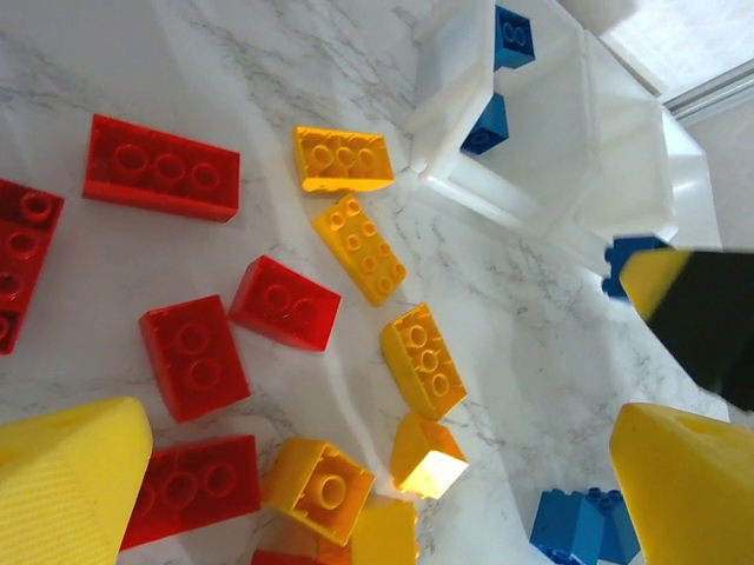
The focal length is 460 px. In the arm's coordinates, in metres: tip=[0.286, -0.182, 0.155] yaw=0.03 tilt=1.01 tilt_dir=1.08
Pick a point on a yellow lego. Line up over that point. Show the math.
Yellow lego: at (344, 226)
Going straight down, the gripper lands at: (196, 423)
Gap right in the image ≈ 0.074 m
Gap up in the image ≈ 0.113 m
Image right, in the arm's axes = (cos(yaw), sin(yaw)) = (cos(0.03), sin(0.03)) = (1.000, 0.030)
Image up, in the arm's axes = (-sin(yaw), cos(yaw)) = (-0.030, 1.000)
Move = gap right × image right + gap up × image up = 0.074 × (1.000, 0.030) + 0.113 × (-0.030, 1.000) = (0.071, 0.115) m
New position = tip + move = (0.286, -0.182) + (0.071, 0.115) = (0.357, -0.067) m
Distance to move = √(0.071² + 0.115²) = 0.135 m
Lined up to begin with (within 0.02 m)? 0.135 ≥ 0.02, so no
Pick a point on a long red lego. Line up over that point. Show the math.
Long red lego: at (143, 167)
Going straight down, the gripper lands at: (196, 423)
Gap right in the image ≈ -0.037 m
Gap up in the image ≈ 0.106 m
Image right, in the arm's axes = (cos(yaw), sin(yaw)) = (cos(0.03), sin(0.03)) = (1.000, 0.030)
Image up, in the arm's axes = (-sin(yaw), cos(yaw)) = (-0.030, 1.000)
Move = gap right × image right + gap up × image up = -0.037 × (1.000, 0.030) + 0.106 × (-0.030, 1.000) = (-0.040, 0.105) m
New position = tip + move = (0.286, -0.182) + (-0.040, 0.105) = (0.246, -0.077) m
Distance to move = √((-0.040)² + 0.105²) = 0.112 m
Lined up to begin with (within 0.02 m)? 0.112 ≥ 0.02, so no
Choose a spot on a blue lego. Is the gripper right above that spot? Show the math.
Blue lego: at (567, 532)
Going straight down, the gripper lands at: (196, 423)
Gap right in the image ≈ 0.249 m
Gap up in the image ≈ -0.067 m
Image right, in the arm's axes = (cos(yaw), sin(yaw)) = (cos(0.03), sin(0.03)) = (1.000, 0.030)
Image up, in the arm's axes = (-sin(yaw), cos(yaw)) = (-0.030, 1.000)
Move = gap right × image right + gap up × image up = 0.249 × (1.000, 0.030) + (-0.067) × (-0.030, 1.000) = (0.251, -0.060) m
New position = tip + move = (0.286, -0.182) + (0.251, -0.060) = (0.537, -0.242) m
Distance to move = √(0.251² + (-0.060)²) = 0.258 m
Lined up (within 0.02 m)? 0.258 ≥ 0.02, so no
